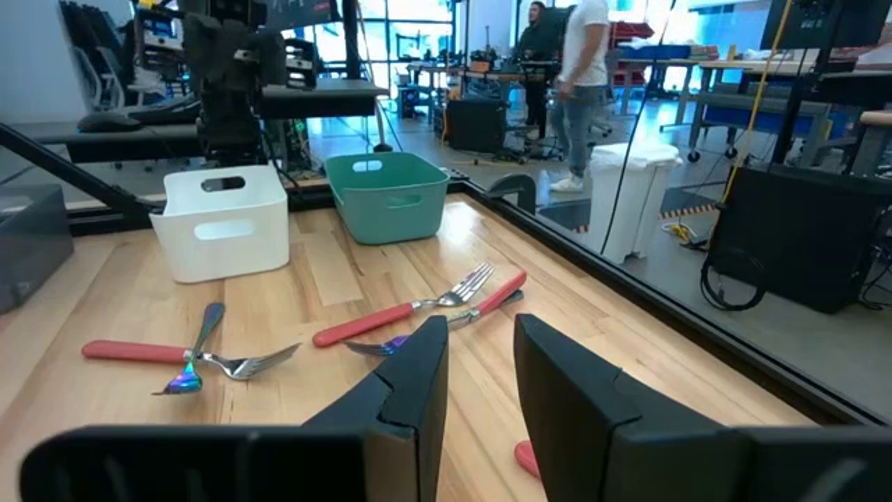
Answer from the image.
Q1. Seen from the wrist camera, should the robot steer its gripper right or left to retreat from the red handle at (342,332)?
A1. right

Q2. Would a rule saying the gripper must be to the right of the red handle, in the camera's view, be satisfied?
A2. yes

